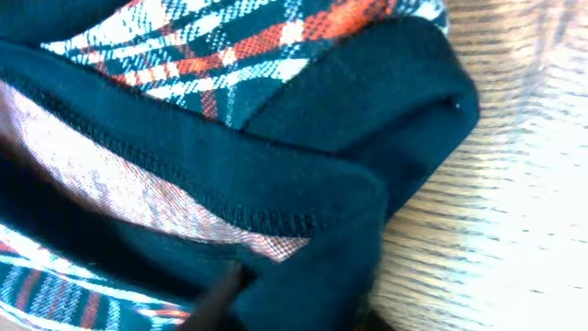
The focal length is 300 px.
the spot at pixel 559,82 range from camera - 0.06 m
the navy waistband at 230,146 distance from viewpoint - 0.09 m
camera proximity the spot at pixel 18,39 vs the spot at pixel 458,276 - the spot at pixel 458,276
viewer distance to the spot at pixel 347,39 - 0.07 m
